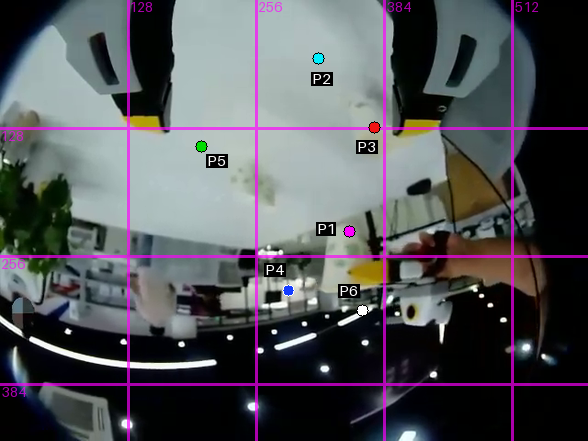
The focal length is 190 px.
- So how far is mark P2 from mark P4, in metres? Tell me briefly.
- Close to 6.22 meters.
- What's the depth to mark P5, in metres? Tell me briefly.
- Maybe 0.33 meters.
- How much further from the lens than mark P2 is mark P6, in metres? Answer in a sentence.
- Mark P6 is 5.31 meters farther back.
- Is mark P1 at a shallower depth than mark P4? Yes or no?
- Yes
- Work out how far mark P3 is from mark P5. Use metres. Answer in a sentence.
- I get 0.30 meters.
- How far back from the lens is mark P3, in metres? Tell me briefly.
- Depth: 0.20 meters.
